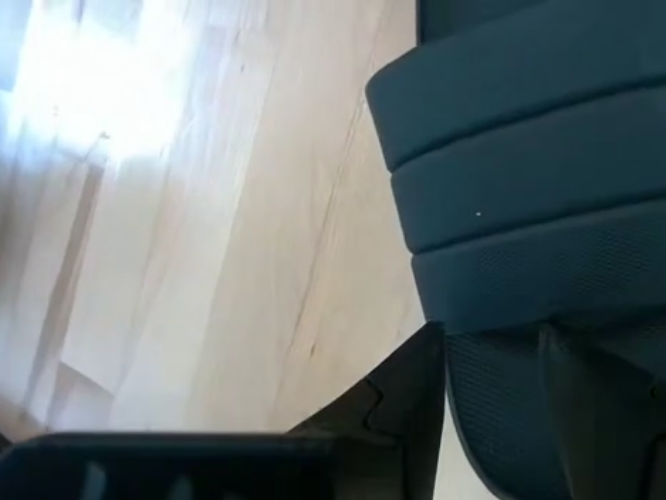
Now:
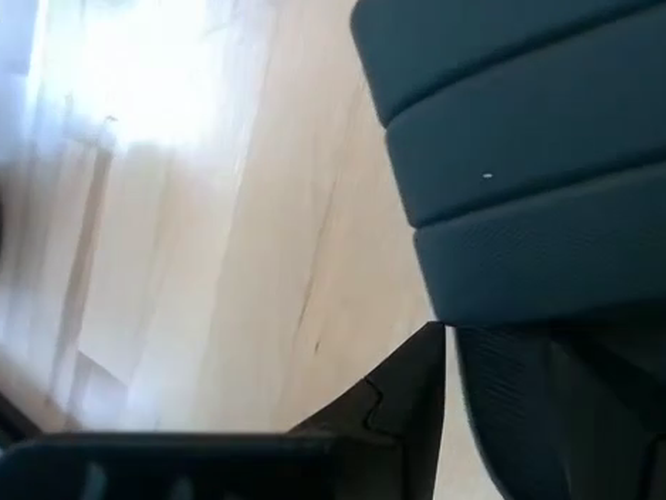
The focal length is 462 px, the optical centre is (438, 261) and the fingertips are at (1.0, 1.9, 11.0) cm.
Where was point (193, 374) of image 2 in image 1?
[187, 379]
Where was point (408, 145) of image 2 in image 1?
[411, 188]
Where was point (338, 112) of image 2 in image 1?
[337, 134]
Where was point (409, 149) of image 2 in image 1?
[412, 191]
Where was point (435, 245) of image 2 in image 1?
[430, 267]
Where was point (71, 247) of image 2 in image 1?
[57, 258]
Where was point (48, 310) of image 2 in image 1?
[28, 321]
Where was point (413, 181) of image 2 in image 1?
[414, 216]
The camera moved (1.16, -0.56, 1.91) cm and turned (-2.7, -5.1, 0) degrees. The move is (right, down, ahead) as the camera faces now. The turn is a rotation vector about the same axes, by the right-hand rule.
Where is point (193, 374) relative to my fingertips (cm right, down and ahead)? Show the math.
Match in image 1: (187, 379)
Lens distortion: small
Corrected for the turn = (187, 379) rotated by (2.7, 5.1, 0) degrees = (240, 352)
Parallax in x = 240 - 193 = 47 px
Pixels from centre = 240 - 438 = -198 px
Depth = (focal length · move right - pixels from centre · move ahead) / parallax = (462 · 1.16 - (-198) · 1.91) / 47 = (535.92 - (-378.18)) / 47 = 914.1 / 47 = 19.4 cm
Right of the camera = (x - centre x) · depth / focal length = (193 - 438) · 19.4 / 462 = -10.3 cm
Down from the camera = (y - centre y) · depth / focal length = (374 - 261) · 19.4 / 462 = 4.7 cm
From the fingertips = (right, down, depth) - fingertips = (-10.3, 4.7, 19.4) - (1.0, 1.9, 11.0) = (-11.3, 2.8, 8.4) cm
Between the fingers? no
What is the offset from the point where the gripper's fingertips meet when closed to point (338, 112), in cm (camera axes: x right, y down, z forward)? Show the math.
Match in image 1: (337, 134)
Lens distortion: small
Corrected for the turn = (337, 134) rotated by (2.7, 5.1, 0) degrees = (378, 112)
Parallax in x = 378 - 338 = 40 px
Pixels from centre = 378 - 438 = -60 px
Depth = (focal length · move right - pixels from centre · move ahead) / parallax = (462 · 1.16 - (-60) · 1.91) / 40 = (535.92 - (-114.6)) / 40 = 650.52 / 40 = 16.3 cm
Right of the camera = (x - centre x) · depth / focal length = (338 - 438) · 16.3 / 462 = -3.5 cm
Down from the camera = (y - centre y) · depth / focal length = (112 - 261) · 16.3 / 462 = -5.3 cm
From the fingertips = (right, down, depth) - fingertips = (-3.5, -5.3, 16.3) - (1.0, 1.9, 11.0) = (-4.5, -7.2, 5.3) cm
Between the fingers? no
